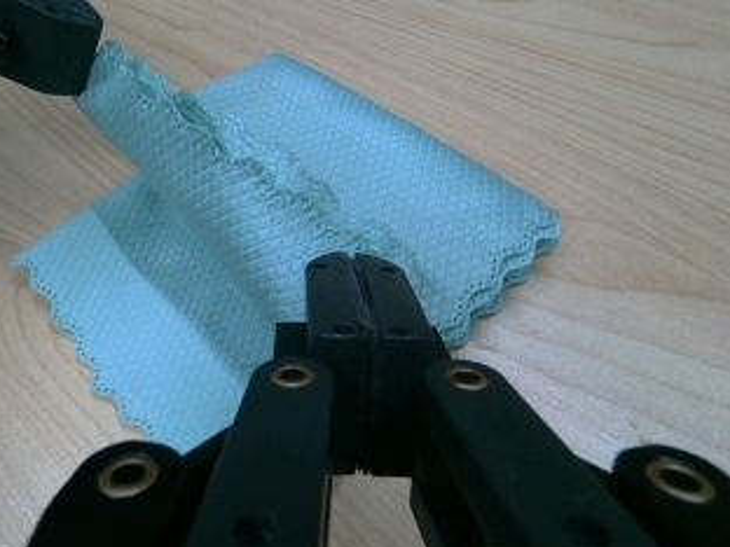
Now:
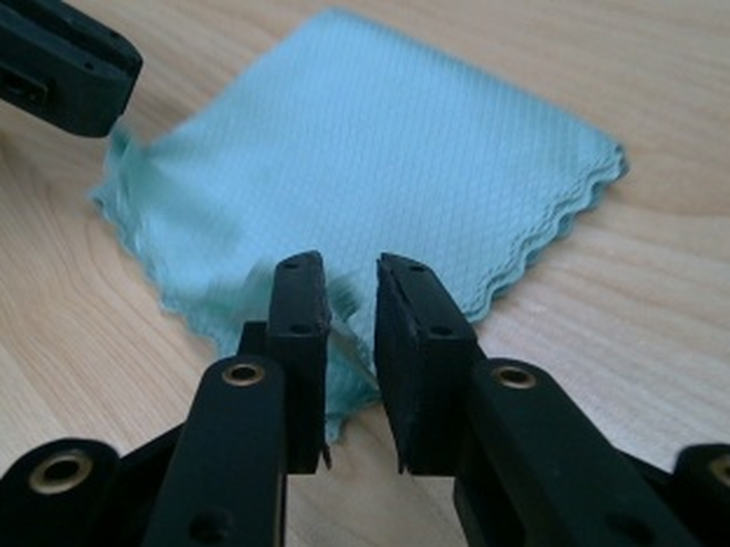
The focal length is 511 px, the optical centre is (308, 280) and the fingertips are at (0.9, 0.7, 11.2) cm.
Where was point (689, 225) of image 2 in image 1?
[613, 301]
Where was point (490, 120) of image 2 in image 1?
[439, 173]
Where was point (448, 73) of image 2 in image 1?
[389, 123]
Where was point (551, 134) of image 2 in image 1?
[497, 190]
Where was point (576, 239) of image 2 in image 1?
[507, 315]
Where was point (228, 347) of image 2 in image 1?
[162, 431]
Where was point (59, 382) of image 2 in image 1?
out of view
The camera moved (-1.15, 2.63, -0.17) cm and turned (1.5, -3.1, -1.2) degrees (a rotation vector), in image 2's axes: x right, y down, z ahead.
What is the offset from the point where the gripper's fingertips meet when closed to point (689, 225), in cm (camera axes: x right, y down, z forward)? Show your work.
Match in image 1: (613, 301)
Lens distortion: small
Corrected for the turn = (613, 301) rotated by (-1.5, 3.1, 1.2) degrees = (652, 322)
Disparity in y = 322 − 225 = 97 px
Pixels from centre = 322 − 280 = 42 px
Depth = (focal length × move down − pixels from centre × move ahead) ÷ disparity = (511 × 2.63 − 42 × (-0.17)) ÷ 97 = (1343.93 − (-7.14)) ÷ 97 = 1351.07 ÷ 97 = 13.9 cm
Right of the camera = (x − centre x) × depth ÷ focal length = (689 − 308) × 13.9 ÷ 511 = 10.4 cm
Down from the camera = (y − centre y) × depth ÷ focal length = (225 − 280) × 13.9 ÷ 511 = -1.5 cm
Offset = (right, down, depth) − fingertips = (10.4, -1.5, 13.9) − (0.9, 0.7, 11.2) = (9.5, -2.2, 2.7) cm
Between the fingers? no
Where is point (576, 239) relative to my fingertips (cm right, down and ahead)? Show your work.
Match in image 1: (507, 315)
Lens distortion: small
Corrected for the turn = (507, 315) rotated by (-1.5, 3.1, 1.2) degrees = (539, 334)
Disparity in y = 334 − 239 = 95 px
Pixels from centre = 334 − 280 = 54 px
Depth = (focal length × move down − pixels from centre × move ahead) ÷ disparity = (511 × 2.63 − 54 × (-0.17)) ÷ 95 = (1343.93 − (-9.18)) ÷ 95 = 1353.11 ÷ 95 = 14.2 cm
Right of the camera = (x − centre x) × depth ÷ focal length = (576 − 308) × 14.2 ÷ 511 = 7.4 cm
Down from the camera = (y − centre y) × depth ÷ focal length = (239 − 280) × 14.2 ÷ 511 = -1.1 cm
Offset = (right, down, depth) − fingertips = (7.4, -1.1, 14.2) − (0.9, 0.7, 11.2) = (6.5, -1.8, 3.0) cm
Between the fingers? no
